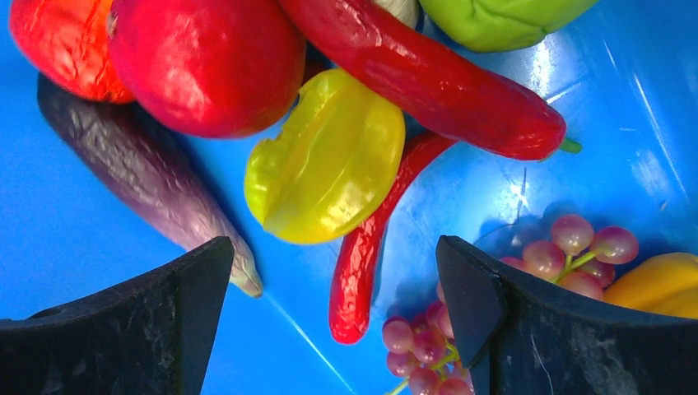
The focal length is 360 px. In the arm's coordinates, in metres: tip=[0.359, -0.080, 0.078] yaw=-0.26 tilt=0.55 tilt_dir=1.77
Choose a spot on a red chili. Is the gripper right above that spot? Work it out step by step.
Red chili: at (466, 103)
Going straight down, the gripper lands at: (344, 228)
Offset right in the picture ~ 0.046 m
Offset up in the picture ~ 0.057 m
Picture right, in the arm's axes = (cos(yaw), sin(yaw)) = (cos(-0.26), sin(-0.26)) = (0.966, -0.257)
Picture up, in the arm's axes = (-sin(yaw), cos(yaw)) = (0.257, 0.966)
Move = offset right * picture right + offset up * picture up = 0.046 * (0.966, -0.257) + 0.057 * (0.257, 0.966) = (0.059, 0.043) m
New position = tip + move = (0.359, -0.080) + (0.059, 0.043) = (0.418, -0.037) m
Length of the move = sqrt(0.059**2 + 0.043**2) = 0.073 m
Lined up (within 0.02 m)? 0.073 >= 0.02, so no
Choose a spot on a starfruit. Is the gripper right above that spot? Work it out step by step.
Starfruit: at (321, 172)
Going straight down, the gripper lands at: (344, 228)
Offset right in the picture ~ -0.011 m
Offset up in the picture ~ 0.025 m
Picture right, in the arm's axes = (cos(yaw), sin(yaw)) = (cos(-0.26), sin(-0.26)) = (0.966, -0.257)
Picture up, in the arm's axes = (-sin(yaw), cos(yaw)) = (0.257, 0.966)
Move = offset right * picture right + offset up * picture up = -0.011 * (0.966, -0.257) + 0.025 * (0.257, 0.966) = (-0.004, 0.027) m
New position = tip + move = (0.359, -0.080) + (-0.004, 0.027) = (0.355, -0.053) m
Length of the move = sqrt((-0.004)**2 + 0.027**2) = 0.027 m
Lined up (within 0.02 m)? 0.027 >= 0.02, so no
